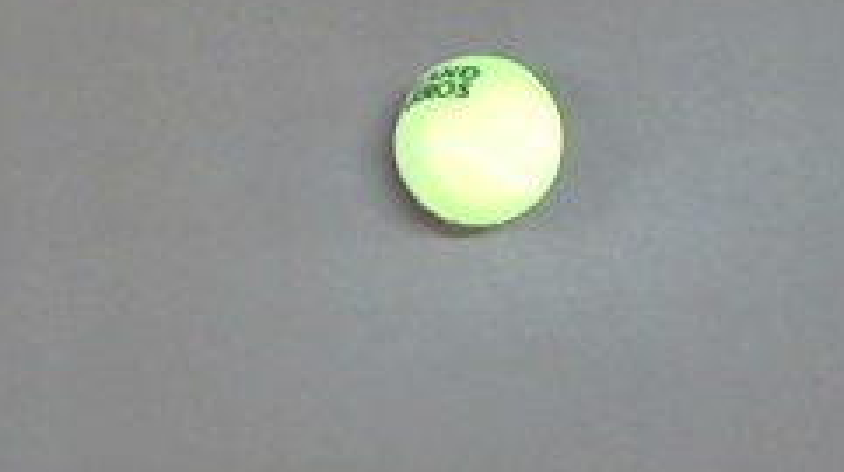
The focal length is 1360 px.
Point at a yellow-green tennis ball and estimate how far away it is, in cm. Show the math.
Location: (478, 120)
Edges: (393, 141), (562, 141)
Apparent span = 562 - 393 = 169 px
Actual span ≈ 6.5 cm
Depth = focal length · actual span / apparent span = 1360 · 6.5 / 169 = 52.3 cm
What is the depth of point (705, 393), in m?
0.581
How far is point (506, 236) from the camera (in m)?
0.575
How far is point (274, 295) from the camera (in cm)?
57.3
